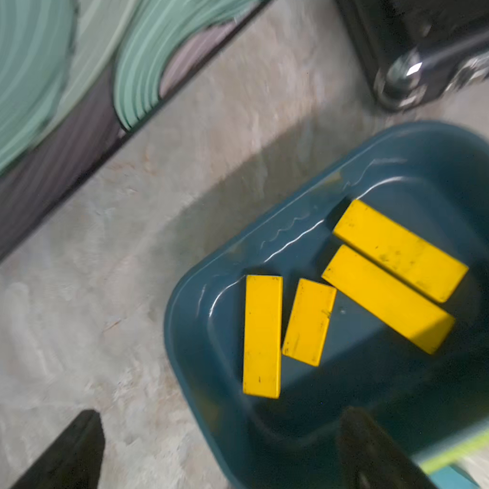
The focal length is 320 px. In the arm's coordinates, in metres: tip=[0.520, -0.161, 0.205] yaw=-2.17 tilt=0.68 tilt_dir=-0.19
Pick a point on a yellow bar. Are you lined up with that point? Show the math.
Yellow bar: at (312, 306)
Going straight down, the gripper lands at: (285, 336)
Error right in the image ~ 0.021 m
Error up in the image ~ 0.022 m
Image right, in the arm's axes = (cos(yaw), sin(yaw)) = (cos(-2.17), sin(-2.17)) = (-0.564, -0.826)
Image up, in the arm's axes = (-sin(yaw), cos(yaw)) = (0.826, -0.564)
Move = error right * image right + error up * image up = 0.021 * (-0.564, -0.826) + 0.022 * (0.826, -0.564) = (0.006, -0.030) m
New position = tip + move = (0.520, -0.161) + (0.006, -0.030) = (0.526, -0.191) m
Length of the move = sqrt(0.006**2 + (-0.030)**2) = 0.031 m
Lined up (within 0.02 m)? 0.031 >= 0.02, so no
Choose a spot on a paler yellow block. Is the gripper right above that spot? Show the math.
Paler yellow block: at (366, 229)
Going straight down, the gripper lands at: (285, 336)
Error right in the image ~ 0.063 m
Error up in the image ~ 0.076 m
Image right, in the arm's axes = (cos(yaw), sin(yaw)) = (cos(-2.17), sin(-2.17)) = (-0.564, -0.826)
Image up, in the arm's axes = (-sin(yaw), cos(yaw)) = (0.826, -0.564)
Move = error right * image right + error up * image up = 0.063 * (-0.564, -0.826) + 0.076 * (0.826, -0.564) = (0.027, -0.095) m
New position = tip + move = (0.520, -0.161) + (0.027, -0.095) = (0.547, -0.256) m
Length of the move = sqrt(0.027**2 + (-0.095)**2) = 0.099 m
Lined up (within 0.02 m)? 0.099 >= 0.02, so no
